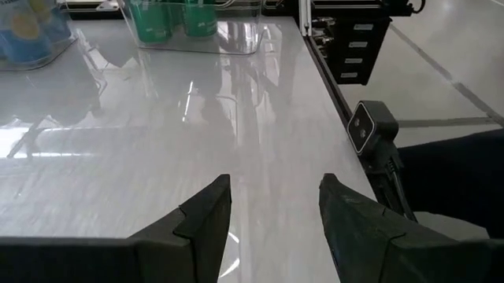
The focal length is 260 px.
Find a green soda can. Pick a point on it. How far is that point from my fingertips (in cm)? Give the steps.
Where the fingertips would meet: pixel (277, 188), depth ≈ 11.0 cm
Green soda can: pixel (200, 15), depth ≈ 43.1 cm
Forward = object depth - fingertip depth = 43.1 - 11.0 = 32.1 cm
Right of the fingertips ≈ -10.1 cm
Down from the fingertips ≈ -23.8 cm
Total distance = √(forward² + right² + down²) = √(32.1² + (-10.1)² + (-23.8)²) = 41.2 cm
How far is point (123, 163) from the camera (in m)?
0.281
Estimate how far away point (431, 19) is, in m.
2.886
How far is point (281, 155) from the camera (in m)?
0.290
